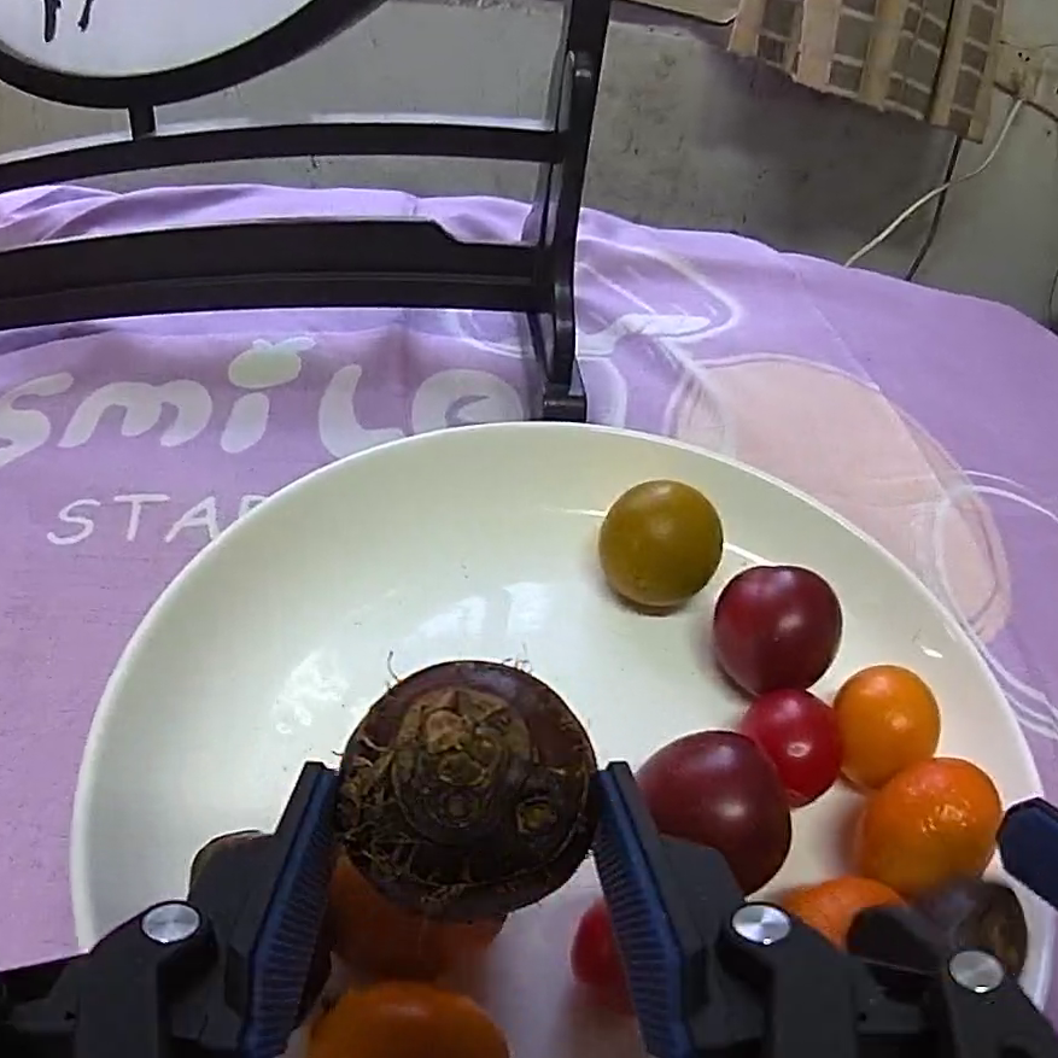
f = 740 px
How far from the camera would you say the red tomato seen at [791, 724] is? about 17.7cm
Let me know the depth of the white plate seen at [410, 555]. about 22.8cm
Give me the range from the camera to the dark brown fruit seen at [463, 817]. about 10.6cm
Does the dark brown fruit seen at [463, 817] surpass 8cm in width? Return a boolean. false
What's the spatial distance between the white plate seen at [410, 555] and the red tomato seen at [791, 724]? about 12.2cm
